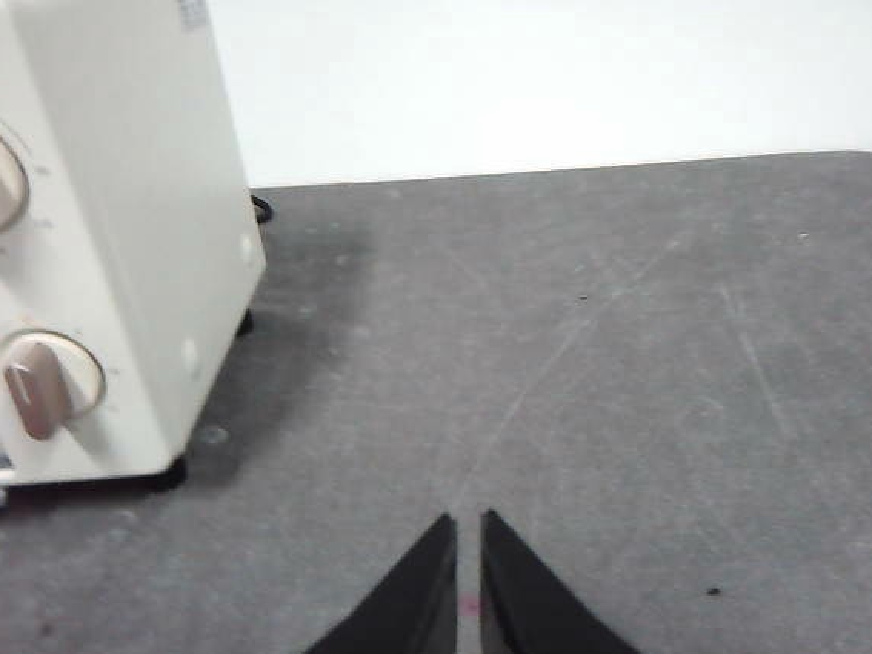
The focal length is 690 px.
Give the lateral move that would center the gripper on the cream boxy toaster oven.
Answer:
Left 0.124 m
If the hand keeps moving straight where it points, how far until the fingertips are level with the cream boxy toaster oven?
Answer:
0.140 m
